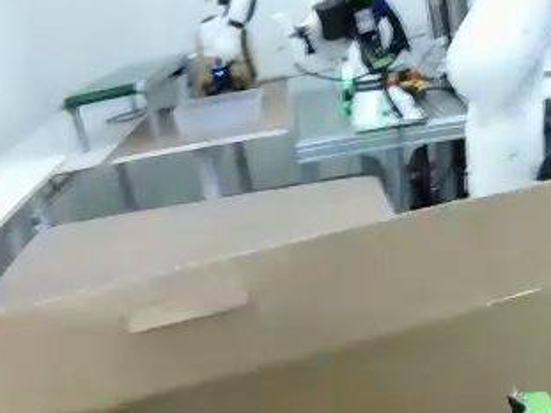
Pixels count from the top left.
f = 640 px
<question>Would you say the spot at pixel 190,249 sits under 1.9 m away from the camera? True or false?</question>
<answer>true</answer>
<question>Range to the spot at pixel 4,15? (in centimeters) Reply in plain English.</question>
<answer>The range from the camera to the spot at pixel 4,15 is 305.9 cm.</answer>
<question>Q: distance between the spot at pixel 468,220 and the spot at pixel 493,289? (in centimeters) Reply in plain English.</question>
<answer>The spot at pixel 468,220 and the spot at pixel 493,289 sit about 1.6 cm from each other.</answer>
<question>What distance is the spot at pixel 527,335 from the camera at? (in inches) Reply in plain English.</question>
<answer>The spot at pixel 527,335 lies at roughly 5.3 in from the camera.</answer>
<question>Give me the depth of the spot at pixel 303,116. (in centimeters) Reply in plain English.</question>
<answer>From the lens, the spot at pixel 303,116 is about 231.6 cm away.</answer>
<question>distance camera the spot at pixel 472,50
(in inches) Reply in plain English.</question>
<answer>The depth of the spot at pixel 472,50 is 29.7 in.</answer>
